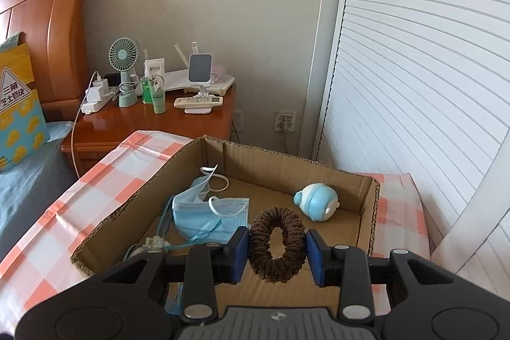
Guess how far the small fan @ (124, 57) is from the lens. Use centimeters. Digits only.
64.7
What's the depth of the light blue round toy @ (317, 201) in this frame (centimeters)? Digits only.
31.8
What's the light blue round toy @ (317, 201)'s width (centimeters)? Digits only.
4.8
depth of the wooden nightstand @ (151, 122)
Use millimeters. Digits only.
652
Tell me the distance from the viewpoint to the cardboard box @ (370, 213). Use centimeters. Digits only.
29.1
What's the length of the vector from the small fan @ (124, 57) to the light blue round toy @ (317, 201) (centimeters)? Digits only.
71.1
